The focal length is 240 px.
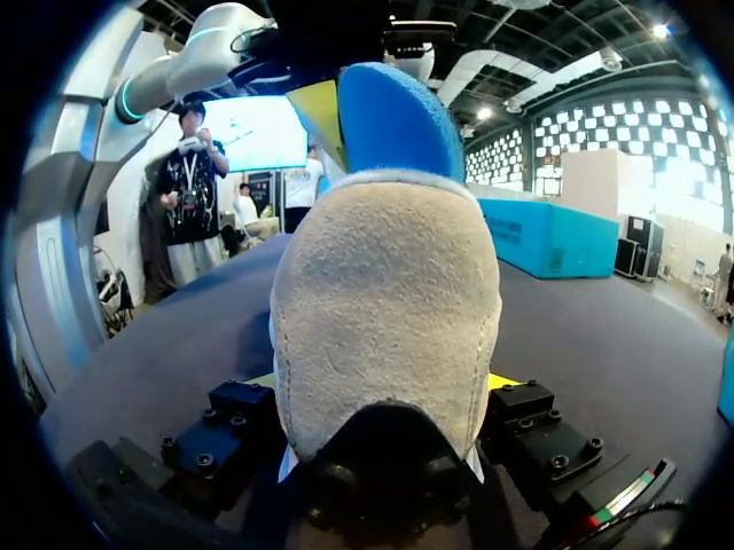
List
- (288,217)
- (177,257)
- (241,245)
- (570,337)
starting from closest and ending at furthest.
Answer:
(570,337), (177,257), (288,217), (241,245)

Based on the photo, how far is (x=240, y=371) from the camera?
153 millimetres

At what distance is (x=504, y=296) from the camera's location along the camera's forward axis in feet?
1.015

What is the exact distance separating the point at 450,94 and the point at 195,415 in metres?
6.778

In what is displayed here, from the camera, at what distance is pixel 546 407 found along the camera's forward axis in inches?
2.55

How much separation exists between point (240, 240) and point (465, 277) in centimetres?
402.1

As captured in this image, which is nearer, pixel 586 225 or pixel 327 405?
pixel 327 405

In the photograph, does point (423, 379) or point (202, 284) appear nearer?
point (423, 379)

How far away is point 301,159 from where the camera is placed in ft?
5.432

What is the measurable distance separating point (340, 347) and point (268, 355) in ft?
0.522

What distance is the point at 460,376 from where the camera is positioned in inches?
2.04

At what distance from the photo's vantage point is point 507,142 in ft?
18.688

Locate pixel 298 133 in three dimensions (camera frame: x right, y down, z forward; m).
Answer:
(-0.667, -1.174, 1.567)

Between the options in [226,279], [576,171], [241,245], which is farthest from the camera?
[576,171]

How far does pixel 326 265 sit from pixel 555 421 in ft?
0.278

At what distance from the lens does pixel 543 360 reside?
0.551 feet

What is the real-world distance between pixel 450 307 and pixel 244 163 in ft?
6.541

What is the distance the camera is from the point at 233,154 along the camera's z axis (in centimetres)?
140.4

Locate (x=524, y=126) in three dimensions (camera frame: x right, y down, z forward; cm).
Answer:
(410.8, -450.6, 503.5)

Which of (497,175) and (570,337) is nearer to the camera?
(570,337)

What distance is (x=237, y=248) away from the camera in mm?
3265

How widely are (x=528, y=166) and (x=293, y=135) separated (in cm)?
646.9

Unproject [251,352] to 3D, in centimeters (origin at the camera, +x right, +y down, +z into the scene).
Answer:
(-11.2, 6.0, 17.8)
